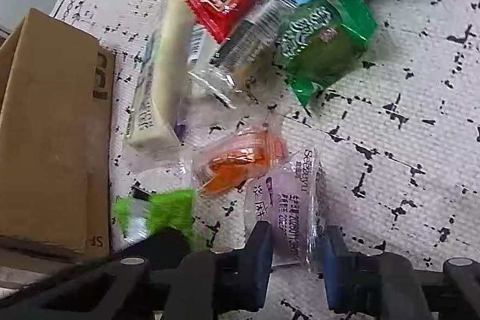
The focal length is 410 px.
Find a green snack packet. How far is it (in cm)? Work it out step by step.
Pixel: (321, 42)
Edges: (284, 70), (366, 5)
Size in the image = √((366 - 284)² + (70 - 5)²) = 105 px
Real size ≈ 4.7 cm
Distance = focal length · real size / size in the image = 410 · 4.7 / 105 = 18.4 cm
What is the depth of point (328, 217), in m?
0.178
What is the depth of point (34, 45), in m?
0.263
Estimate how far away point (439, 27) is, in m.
0.176
